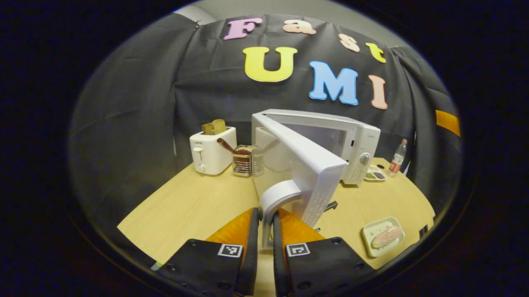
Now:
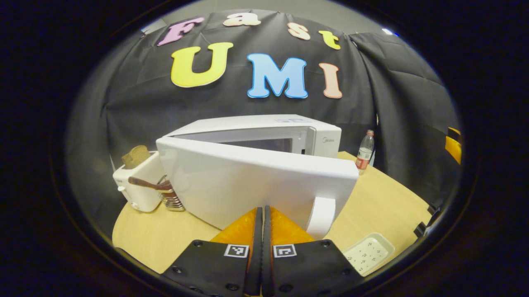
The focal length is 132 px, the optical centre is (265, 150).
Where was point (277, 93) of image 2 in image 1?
[333, 98]
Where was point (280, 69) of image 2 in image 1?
[336, 77]
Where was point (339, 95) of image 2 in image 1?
[385, 106]
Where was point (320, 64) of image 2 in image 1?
[369, 76]
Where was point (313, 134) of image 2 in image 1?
[361, 130]
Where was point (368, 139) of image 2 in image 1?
[402, 147]
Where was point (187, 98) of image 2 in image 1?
[259, 90]
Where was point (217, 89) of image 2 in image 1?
[284, 87]
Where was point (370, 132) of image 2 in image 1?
[404, 140]
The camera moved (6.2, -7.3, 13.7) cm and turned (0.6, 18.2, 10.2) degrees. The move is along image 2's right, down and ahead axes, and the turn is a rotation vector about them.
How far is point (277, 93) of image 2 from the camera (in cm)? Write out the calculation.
Same point in image 1: (333, 98)
Lens distortion: too large to triangulate
Estimated depth ≈ 66.4 cm
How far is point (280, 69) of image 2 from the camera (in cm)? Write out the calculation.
Same point in image 1: (336, 77)
Lens distortion: too large to triangulate
Estimated depth ≈ 62.0 cm
